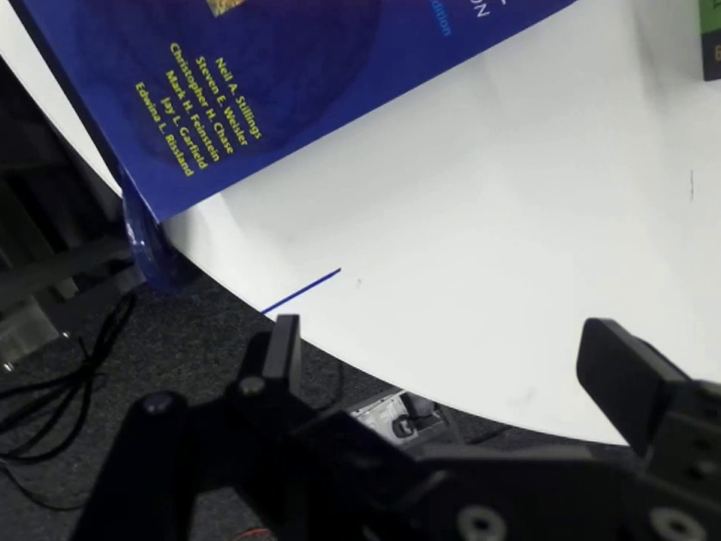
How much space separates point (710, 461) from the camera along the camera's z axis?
86mm

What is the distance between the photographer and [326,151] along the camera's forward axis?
342 millimetres

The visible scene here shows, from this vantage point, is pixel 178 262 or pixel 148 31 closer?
pixel 148 31

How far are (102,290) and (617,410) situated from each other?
97.9 cm

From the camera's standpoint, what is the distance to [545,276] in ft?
1.216

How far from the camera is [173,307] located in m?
1.093

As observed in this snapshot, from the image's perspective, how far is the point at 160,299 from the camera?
42.86 inches

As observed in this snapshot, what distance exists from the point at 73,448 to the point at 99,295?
46.0 centimetres

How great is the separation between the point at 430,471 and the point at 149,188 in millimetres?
240

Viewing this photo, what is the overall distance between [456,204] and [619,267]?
12.6cm

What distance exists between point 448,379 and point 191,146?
24.3 cm

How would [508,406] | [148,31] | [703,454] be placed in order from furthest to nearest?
[508,406] → [148,31] → [703,454]

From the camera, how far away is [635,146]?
0.353 m

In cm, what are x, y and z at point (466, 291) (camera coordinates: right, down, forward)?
(7.5, 1.5, 37.0)

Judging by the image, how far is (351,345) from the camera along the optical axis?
0.375 metres

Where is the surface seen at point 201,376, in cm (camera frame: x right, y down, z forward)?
(-35.4, 23.5, 113.1)

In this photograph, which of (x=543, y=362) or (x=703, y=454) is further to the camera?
(x=543, y=362)

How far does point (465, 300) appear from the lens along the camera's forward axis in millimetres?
372

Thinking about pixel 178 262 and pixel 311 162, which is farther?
pixel 178 262

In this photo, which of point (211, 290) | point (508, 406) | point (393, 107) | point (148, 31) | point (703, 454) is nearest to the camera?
point (703, 454)

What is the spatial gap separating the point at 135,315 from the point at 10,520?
613 millimetres

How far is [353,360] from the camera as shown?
14.88 inches

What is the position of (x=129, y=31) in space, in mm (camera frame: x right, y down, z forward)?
(-116, -120, 254)
